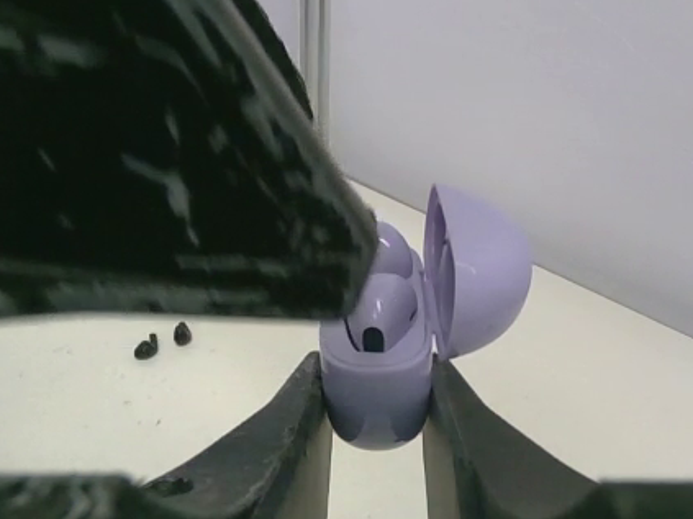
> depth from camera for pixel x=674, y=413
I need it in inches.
Approximately 19.4 in.
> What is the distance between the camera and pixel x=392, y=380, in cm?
It's about 10.8 cm away.
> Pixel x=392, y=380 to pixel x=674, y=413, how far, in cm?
approx 47.5 cm
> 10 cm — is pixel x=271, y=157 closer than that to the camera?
yes
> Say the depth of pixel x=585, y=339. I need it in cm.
Close to 57.9 cm.
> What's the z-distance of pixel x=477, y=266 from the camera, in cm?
Roughly 10.6 cm from the viewpoint.
